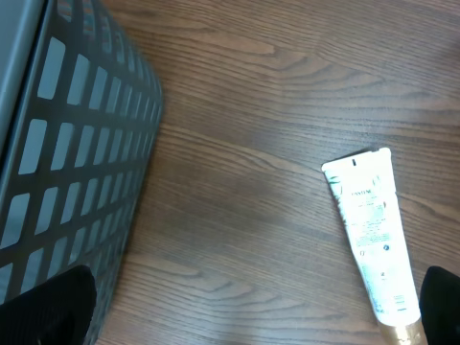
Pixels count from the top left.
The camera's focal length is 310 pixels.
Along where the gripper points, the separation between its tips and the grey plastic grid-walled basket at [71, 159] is 3.6 inches.
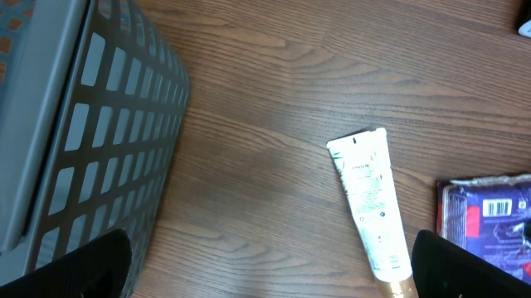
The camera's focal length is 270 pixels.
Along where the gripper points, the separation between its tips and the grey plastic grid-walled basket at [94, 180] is 3.0 inches.
